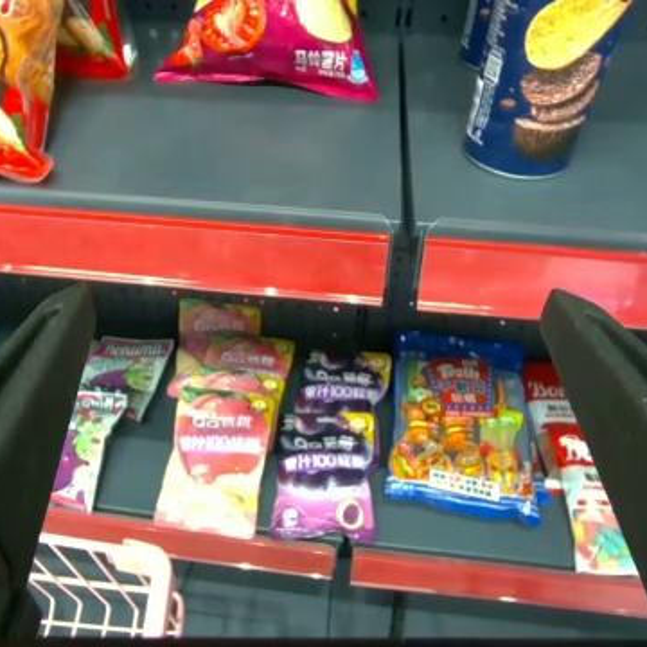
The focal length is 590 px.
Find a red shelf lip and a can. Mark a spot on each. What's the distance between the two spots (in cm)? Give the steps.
Red shelf lip: pixel (180, 252), depth ~ 34.3 cm
Can: pixel (552, 36), depth ~ 31.2 cm
Difference across the image ~ 22.9 cm
Depth difference = 34.3 - 31.2 = 3.1 cm
Distance = sqrt(difference across the image**2 + depth difference**2) = sqrt(22.9**2 + 3.1**2) = 23.1 cm
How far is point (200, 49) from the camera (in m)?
0.44
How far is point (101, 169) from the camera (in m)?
0.37
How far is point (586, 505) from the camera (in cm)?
64.1
